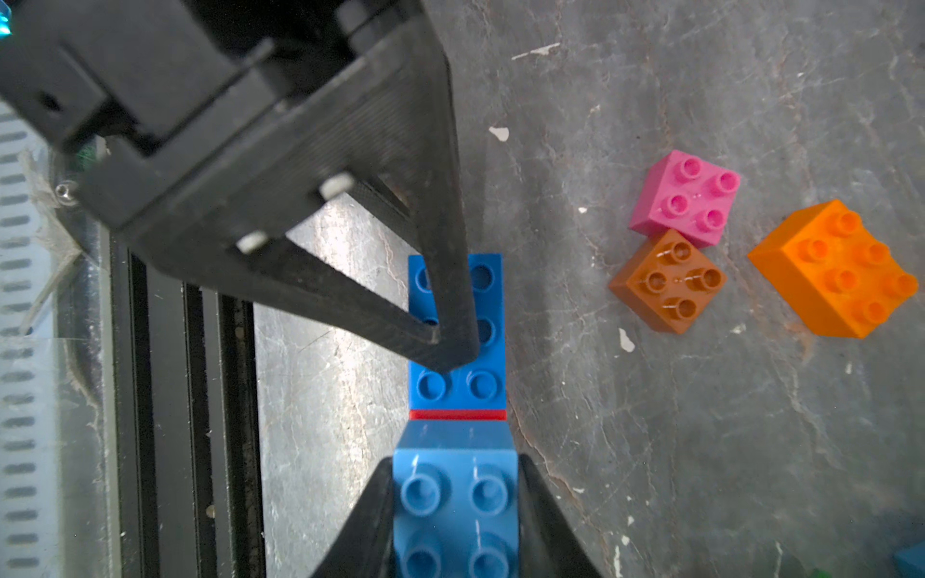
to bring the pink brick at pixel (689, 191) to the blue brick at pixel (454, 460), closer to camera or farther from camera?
closer

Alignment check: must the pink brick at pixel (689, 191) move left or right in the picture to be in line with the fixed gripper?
left

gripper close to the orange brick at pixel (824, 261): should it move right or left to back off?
left

